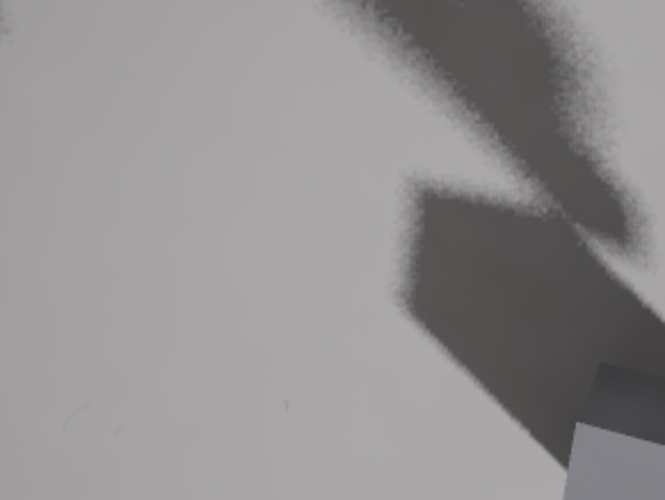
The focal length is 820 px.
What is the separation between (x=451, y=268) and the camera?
0.547 feet

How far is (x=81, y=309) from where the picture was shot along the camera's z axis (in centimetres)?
21.5

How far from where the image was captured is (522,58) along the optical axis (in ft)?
0.492

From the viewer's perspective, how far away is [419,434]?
18.0 cm

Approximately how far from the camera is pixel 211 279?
0.639ft

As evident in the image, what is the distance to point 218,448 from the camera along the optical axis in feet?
0.676

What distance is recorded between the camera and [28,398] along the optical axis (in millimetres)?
231

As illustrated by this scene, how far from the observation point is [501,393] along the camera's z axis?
0.168 meters

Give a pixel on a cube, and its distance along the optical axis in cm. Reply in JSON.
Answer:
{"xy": [654, 485], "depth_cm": 13.0}
